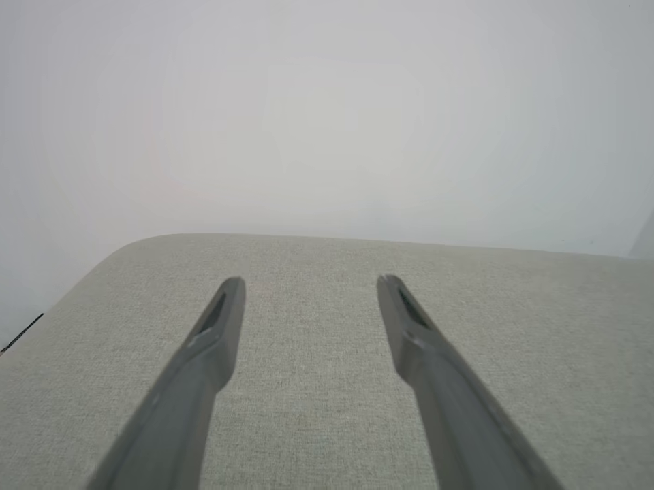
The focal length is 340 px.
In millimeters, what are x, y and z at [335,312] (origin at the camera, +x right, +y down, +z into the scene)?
(8, 69, 343)

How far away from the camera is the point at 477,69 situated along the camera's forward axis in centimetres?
56.8

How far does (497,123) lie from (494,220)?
0.664ft

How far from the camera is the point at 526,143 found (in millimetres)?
640

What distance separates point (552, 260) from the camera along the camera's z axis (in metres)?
0.469

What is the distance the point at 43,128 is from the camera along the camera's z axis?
0.579 metres

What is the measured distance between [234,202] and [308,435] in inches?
20.52

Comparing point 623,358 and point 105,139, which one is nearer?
point 623,358

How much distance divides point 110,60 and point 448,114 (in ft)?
1.952

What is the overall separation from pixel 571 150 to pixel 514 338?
1.711 feet

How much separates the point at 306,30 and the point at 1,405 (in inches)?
23.27

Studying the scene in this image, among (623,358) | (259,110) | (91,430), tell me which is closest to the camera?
(91,430)

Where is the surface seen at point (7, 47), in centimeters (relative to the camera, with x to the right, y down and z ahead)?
(-54.1, -33.6, 50.5)

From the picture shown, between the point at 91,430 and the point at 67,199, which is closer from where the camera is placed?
the point at 91,430

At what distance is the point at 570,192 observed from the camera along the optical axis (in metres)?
0.693

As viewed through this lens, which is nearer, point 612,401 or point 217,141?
point 612,401

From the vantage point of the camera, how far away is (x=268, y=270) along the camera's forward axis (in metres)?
0.416

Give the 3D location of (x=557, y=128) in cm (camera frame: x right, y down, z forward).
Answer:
(43.2, -21.8, 62.8)

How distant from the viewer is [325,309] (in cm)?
34.6

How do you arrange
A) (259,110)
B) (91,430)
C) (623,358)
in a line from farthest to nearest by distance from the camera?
(259,110) > (623,358) > (91,430)

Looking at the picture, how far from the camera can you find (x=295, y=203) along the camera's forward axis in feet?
2.227

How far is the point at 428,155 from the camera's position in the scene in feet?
2.109

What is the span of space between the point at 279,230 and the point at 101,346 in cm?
44.1
